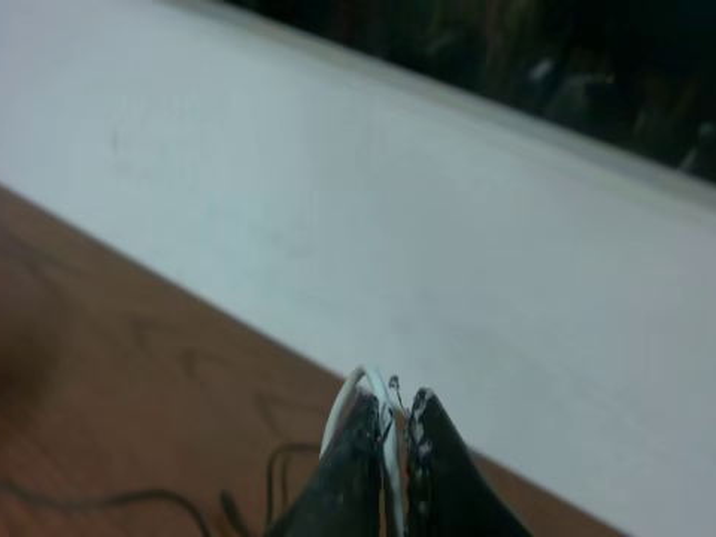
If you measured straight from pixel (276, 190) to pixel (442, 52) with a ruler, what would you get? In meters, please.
About 0.246 m apart.

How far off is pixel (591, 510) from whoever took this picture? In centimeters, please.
54.1 cm, roughly.

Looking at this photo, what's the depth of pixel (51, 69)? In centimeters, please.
The depth is 69.8 cm.

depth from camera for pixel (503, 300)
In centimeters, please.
50.7 cm, roughly.

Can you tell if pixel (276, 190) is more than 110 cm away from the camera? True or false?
False

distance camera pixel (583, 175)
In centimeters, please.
Pixel (583, 175) sits about 43.8 cm away.

